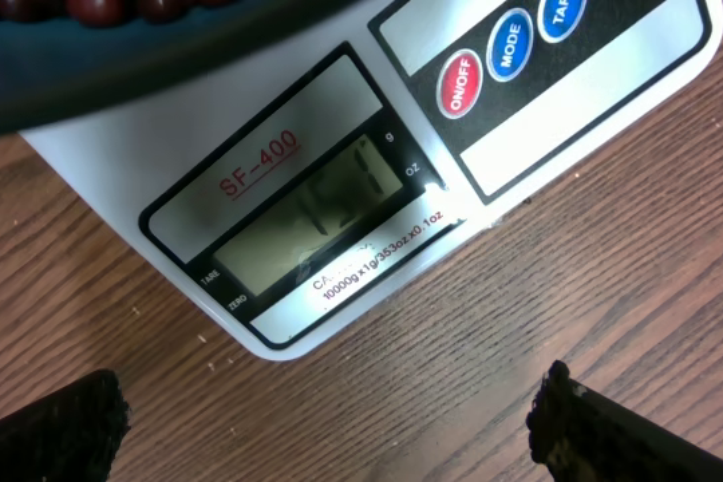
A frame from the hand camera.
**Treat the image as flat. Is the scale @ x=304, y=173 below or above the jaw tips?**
above

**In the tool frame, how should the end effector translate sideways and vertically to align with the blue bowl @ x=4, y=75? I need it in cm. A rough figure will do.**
left 7 and up 6

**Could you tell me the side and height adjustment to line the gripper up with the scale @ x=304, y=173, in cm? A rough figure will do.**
left 1 and up 4

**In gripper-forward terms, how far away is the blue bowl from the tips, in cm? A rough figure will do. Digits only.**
3

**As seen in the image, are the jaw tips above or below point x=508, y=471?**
above

